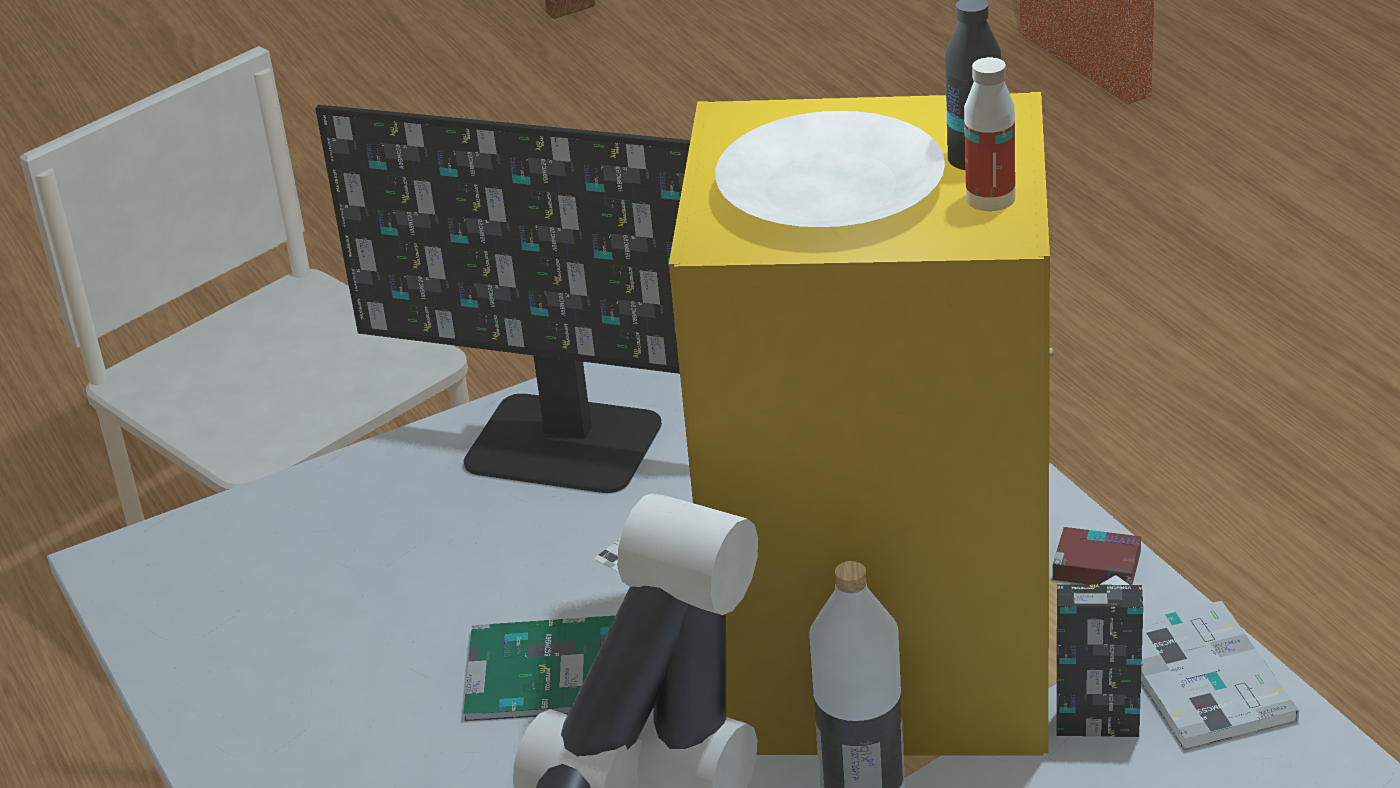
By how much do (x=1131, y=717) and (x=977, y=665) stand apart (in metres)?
0.190

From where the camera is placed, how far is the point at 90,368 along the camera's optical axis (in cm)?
372.4

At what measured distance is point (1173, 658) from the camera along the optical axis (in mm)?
2724

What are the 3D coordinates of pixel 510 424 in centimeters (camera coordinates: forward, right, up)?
(319.6, -24.2, -3.9)

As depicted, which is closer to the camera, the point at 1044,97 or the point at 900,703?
the point at 900,703

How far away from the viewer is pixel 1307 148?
4.925 m

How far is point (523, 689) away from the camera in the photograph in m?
2.777

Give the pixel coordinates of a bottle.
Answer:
(989, 138)

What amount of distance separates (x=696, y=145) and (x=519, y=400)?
31.82 inches

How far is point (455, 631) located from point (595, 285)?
1.468 ft

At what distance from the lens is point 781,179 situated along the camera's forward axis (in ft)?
7.980

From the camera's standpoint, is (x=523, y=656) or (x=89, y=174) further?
(x=89, y=174)

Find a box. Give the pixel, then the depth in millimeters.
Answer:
(1099, 660), 2598 millimeters

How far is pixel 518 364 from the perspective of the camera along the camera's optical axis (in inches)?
177.98

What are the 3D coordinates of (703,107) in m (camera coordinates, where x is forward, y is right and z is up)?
(2.571, 0.004, 0.294)

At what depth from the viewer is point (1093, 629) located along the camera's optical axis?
2575mm

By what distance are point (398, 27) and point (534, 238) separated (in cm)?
280.8

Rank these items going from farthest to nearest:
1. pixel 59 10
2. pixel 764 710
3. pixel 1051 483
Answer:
pixel 59 10 > pixel 1051 483 > pixel 764 710

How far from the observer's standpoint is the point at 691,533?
2.342 meters
